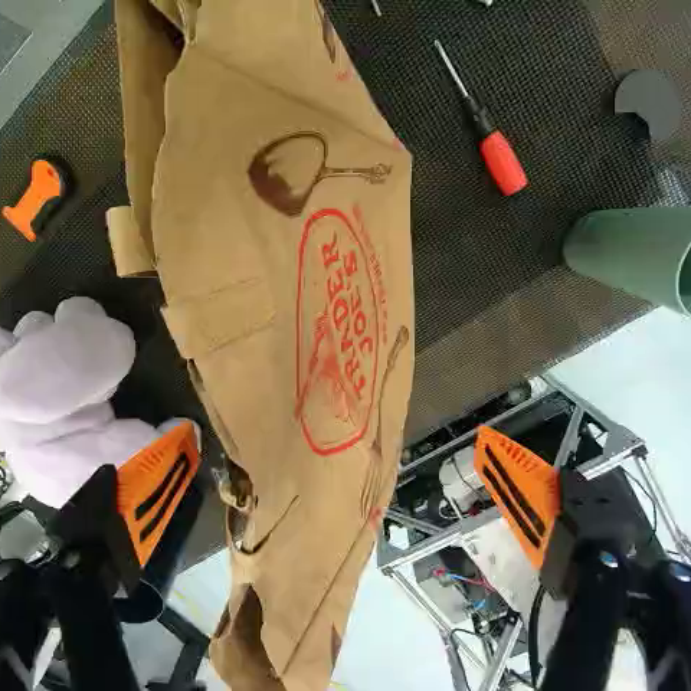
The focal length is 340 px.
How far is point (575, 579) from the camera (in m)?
0.103
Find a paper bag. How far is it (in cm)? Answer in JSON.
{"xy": [277, 223], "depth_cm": 16.9}
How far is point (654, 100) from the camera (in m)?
0.335
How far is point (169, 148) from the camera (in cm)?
9.9
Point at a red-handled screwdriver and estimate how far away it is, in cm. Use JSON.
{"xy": [504, 166], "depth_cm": 35.5}
